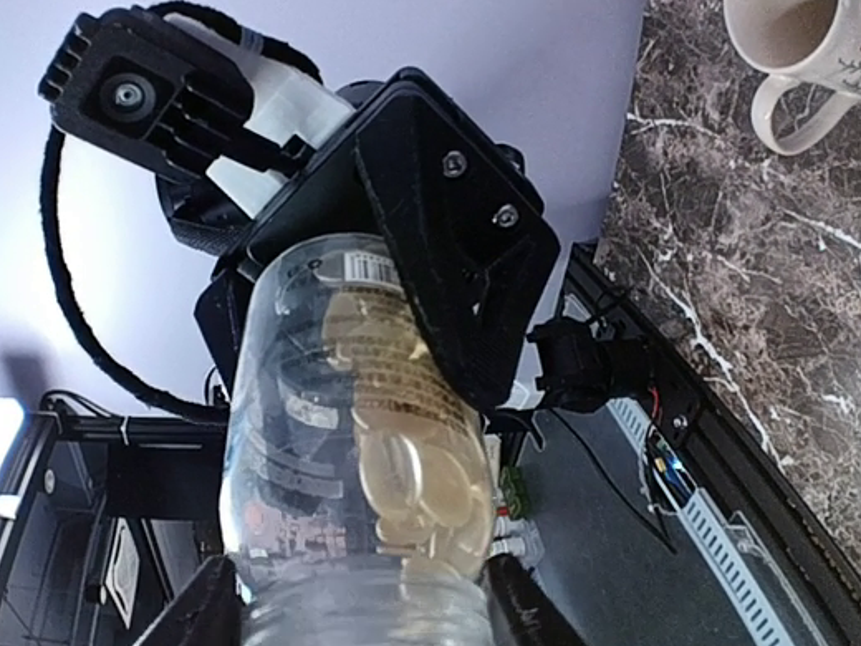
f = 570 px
> Which would a vertical shutter slit moving right-to-left across the frame expose first, the mug or the jar?
1. the jar 2. the mug
2.
> If the photo is rotated 180 degrees, on which side of the jar does the mug appear, left or right?
1. left 2. right
1.
> If the true camera distance of the jar were mistakenly recorded as the distance of the mug, would the recorded value for the mug be too low or too high?
1. too high 2. too low
2.
> Rebuilding this photo as paper cutout layers, should the jar be placed behind the mug?
1. yes 2. no
2.
